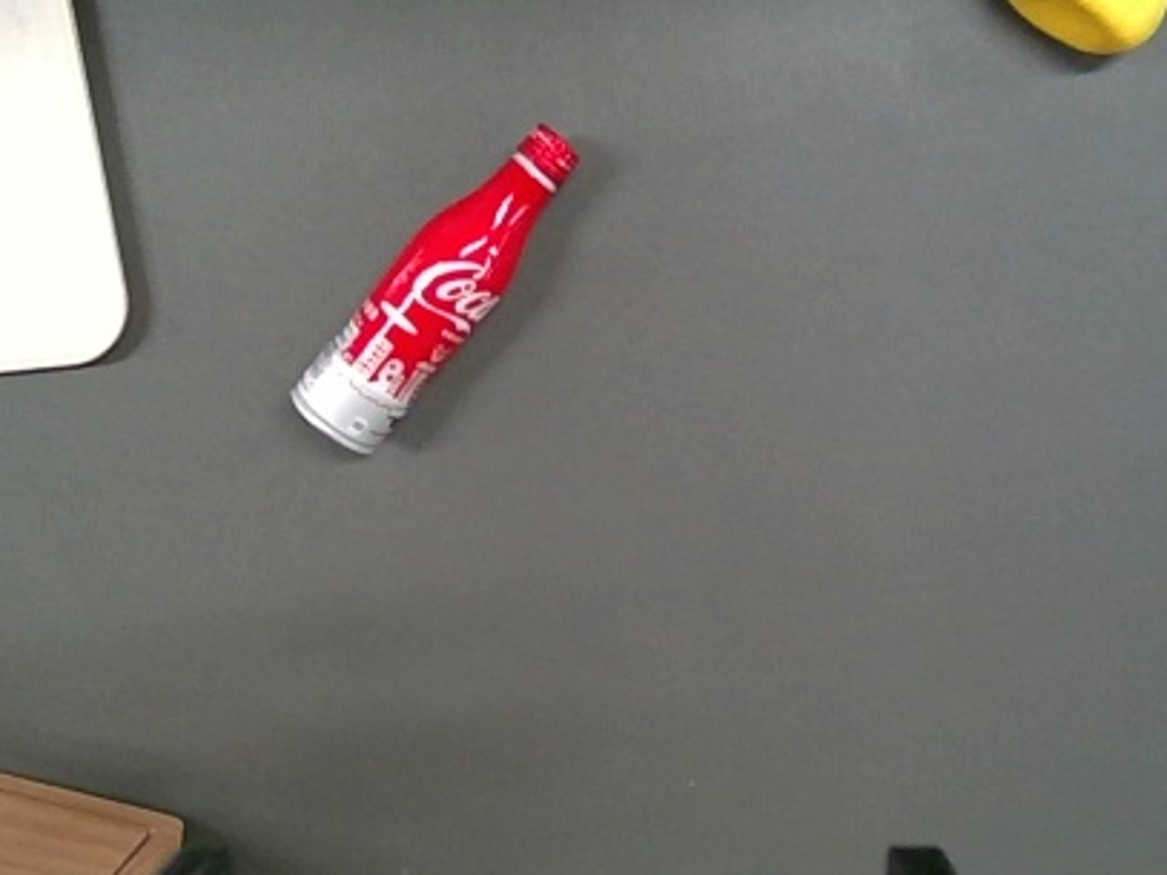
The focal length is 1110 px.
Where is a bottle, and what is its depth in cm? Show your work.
Location: (448, 279)
Endpoints: (322, 429), (563, 140)
Apparent size = √((563 - 322)² + (429 - 140)²) = 376 px
Physical size ≈ 18.8 cm
Distance from the camera = focal length · physical size / apparent size = 1110 · 18.8 / 376 = 55.5 cm
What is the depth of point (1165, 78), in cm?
57.0
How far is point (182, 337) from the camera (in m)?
0.60
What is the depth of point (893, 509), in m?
0.62
